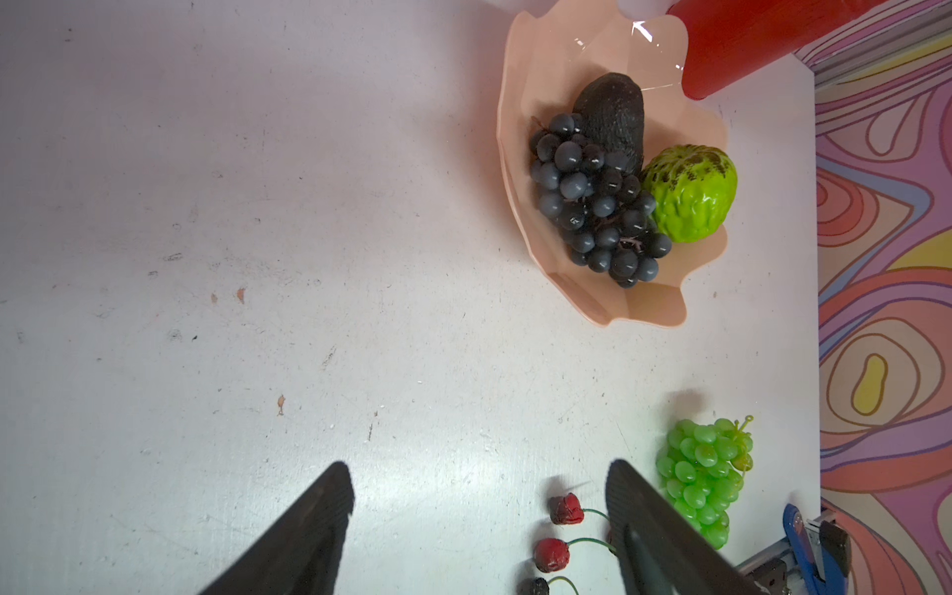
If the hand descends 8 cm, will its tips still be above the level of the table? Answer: yes
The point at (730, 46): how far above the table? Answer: 5.8 cm
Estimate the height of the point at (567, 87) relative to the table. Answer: 2.4 cm
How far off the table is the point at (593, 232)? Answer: 4.8 cm
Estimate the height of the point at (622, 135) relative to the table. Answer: 5.7 cm
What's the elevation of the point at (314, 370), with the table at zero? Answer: 0.0 cm
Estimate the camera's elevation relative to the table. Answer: 23.1 cm
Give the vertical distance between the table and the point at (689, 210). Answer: 8.0 cm
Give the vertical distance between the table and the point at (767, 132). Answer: 0.0 cm
